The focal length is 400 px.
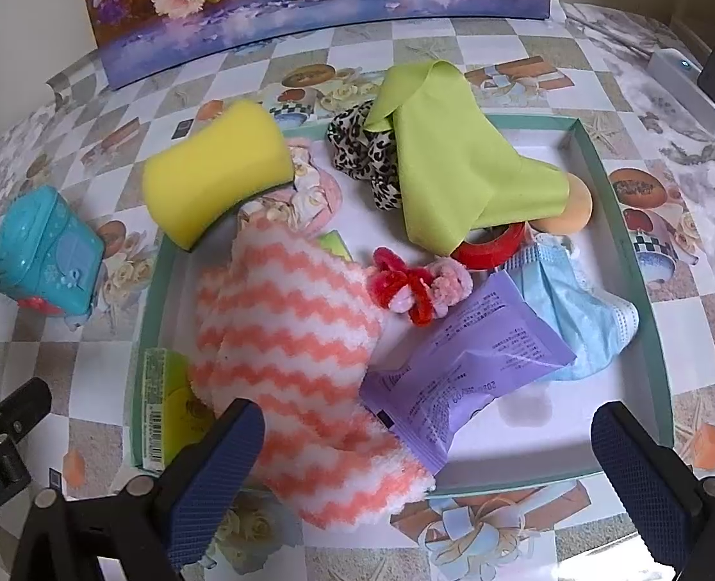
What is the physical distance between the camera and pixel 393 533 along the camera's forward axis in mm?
175

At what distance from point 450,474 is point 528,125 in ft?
0.768

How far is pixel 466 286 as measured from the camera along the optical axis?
19.3cm

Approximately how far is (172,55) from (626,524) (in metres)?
0.636

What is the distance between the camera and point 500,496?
17.2 centimetres

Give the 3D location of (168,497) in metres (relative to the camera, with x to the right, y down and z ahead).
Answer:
(-0.041, 0.042, 0.067)

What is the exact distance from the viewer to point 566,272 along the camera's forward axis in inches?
7.74

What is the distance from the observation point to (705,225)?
0.685 ft

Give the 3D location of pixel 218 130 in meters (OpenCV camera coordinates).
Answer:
(-0.095, -0.103, 0.234)

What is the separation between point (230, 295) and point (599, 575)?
0.792ft

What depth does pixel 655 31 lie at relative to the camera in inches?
12.83

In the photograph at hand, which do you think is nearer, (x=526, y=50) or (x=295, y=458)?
(x=295, y=458)

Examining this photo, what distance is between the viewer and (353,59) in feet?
1.126

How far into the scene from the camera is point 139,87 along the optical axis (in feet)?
1.376

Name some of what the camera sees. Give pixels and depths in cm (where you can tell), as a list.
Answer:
- lime green cloth (455,156): 20.5 cm
- yellow sponge (220,168): 22.1 cm
- leopard-print scrunchie (360,149)
- purple packet (468,367): 17.3 cm
- shallow green-rimmed tray (624,247): 19.2 cm
- blue face mask (576,310): 18.1 cm

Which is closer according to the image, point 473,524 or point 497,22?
point 473,524

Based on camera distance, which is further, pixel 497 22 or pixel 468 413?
pixel 497 22

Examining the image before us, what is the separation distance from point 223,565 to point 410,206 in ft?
0.764
